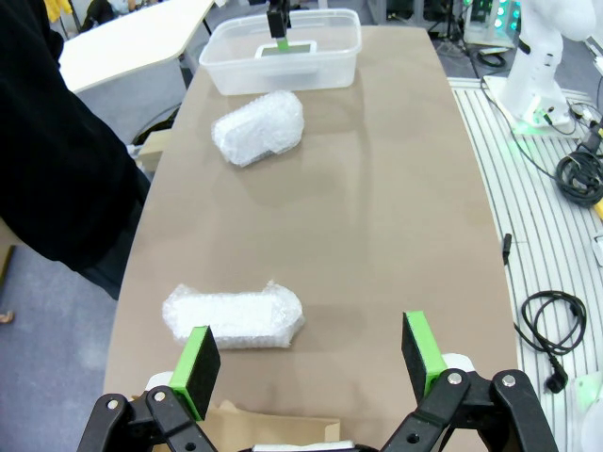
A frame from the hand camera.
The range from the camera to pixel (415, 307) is 43.7 centimeters.
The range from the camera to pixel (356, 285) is 46.3 centimeters.
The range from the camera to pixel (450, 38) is 203.0 centimeters.
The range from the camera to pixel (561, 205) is 62.1 centimeters.
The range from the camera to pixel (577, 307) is 49.8 centimeters.
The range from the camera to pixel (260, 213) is 54.0 centimeters.
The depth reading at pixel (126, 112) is 217.6 centimeters.
